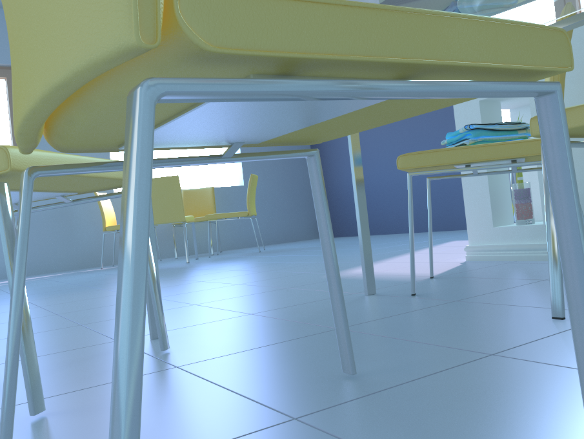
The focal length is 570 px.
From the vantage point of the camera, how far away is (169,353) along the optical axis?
113cm

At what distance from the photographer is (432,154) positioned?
1.50 meters

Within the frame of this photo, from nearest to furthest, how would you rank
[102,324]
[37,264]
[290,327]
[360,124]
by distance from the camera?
[360,124] → [290,327] → [102,324] → [37,264]

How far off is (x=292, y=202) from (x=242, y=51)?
655 centimetres

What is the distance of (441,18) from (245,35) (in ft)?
0.57

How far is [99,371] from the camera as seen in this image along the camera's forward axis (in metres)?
1.04

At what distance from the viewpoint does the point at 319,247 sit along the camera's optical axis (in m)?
4.82

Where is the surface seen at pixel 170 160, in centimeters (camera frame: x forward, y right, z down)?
(67, -14, -7)

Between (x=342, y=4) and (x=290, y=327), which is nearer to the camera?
(x=342, y=4)

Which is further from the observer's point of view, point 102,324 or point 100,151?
point 102,324

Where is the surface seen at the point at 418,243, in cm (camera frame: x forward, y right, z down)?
(387, 86, 16)

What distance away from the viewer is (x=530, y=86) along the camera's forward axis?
0.48 meters

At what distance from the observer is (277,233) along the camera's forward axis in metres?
6.75

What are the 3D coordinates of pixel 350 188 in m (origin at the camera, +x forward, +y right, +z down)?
(6.47, 0.66, -0.35)

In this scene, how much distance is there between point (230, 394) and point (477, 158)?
0.95 meters

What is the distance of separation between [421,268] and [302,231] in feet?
15.5

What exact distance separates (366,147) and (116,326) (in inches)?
236

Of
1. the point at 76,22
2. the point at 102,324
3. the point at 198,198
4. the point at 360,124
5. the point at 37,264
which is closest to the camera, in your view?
the point at 76,22

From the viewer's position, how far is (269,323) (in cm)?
135

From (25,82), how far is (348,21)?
0.25 m

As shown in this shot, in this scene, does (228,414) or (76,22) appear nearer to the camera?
(76,22)

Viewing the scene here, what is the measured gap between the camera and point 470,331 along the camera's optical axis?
1036mm

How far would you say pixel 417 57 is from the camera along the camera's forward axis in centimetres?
41
